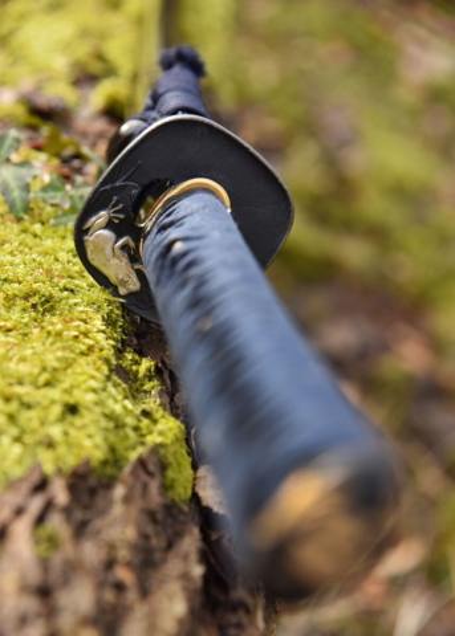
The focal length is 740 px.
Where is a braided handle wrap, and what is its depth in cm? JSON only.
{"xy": [267, 408], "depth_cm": 20.3}
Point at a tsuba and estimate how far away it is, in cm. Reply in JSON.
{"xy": [165, 171], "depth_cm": 27.6}
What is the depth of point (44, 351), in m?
0.258
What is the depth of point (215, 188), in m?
0.277
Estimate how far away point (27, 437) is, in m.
0.231
